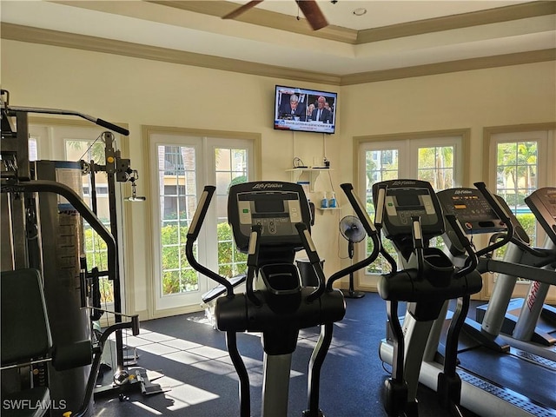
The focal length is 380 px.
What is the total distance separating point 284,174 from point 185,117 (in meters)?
1.51

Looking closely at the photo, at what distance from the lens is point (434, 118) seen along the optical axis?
5.02m

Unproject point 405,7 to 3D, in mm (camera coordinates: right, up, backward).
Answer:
(1372, 2168, -4129)

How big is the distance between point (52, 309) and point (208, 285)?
8.43ft

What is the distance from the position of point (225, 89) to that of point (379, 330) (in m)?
3.35

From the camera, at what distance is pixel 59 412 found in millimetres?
2375

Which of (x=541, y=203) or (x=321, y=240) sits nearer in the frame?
(x=541, y=203)

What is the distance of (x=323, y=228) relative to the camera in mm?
5504

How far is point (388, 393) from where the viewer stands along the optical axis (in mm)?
2268

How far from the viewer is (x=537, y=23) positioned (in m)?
4.05

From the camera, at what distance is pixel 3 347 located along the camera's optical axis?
1773 millimetres

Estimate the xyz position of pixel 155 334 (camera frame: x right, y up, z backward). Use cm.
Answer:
(-128, -133, -402)

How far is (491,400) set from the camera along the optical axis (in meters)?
2.38

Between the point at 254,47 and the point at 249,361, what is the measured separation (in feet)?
11.0

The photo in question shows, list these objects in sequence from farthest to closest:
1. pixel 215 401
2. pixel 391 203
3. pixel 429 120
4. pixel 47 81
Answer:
1. pixel 429 120
2. pixel 47 81
3. pixel 215 401
4. pixel 391 203

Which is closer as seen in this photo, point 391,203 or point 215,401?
point 391,203

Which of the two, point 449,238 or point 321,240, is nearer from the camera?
point 449,238

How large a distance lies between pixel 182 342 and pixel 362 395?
187 cm

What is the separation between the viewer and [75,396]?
8.07 feet

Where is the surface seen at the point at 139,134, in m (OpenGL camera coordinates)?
(-1.56, 0.84, -4.31)

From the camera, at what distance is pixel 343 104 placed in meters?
5.51

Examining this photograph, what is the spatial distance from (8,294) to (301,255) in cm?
377

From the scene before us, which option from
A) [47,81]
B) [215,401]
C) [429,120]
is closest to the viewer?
[215,401]
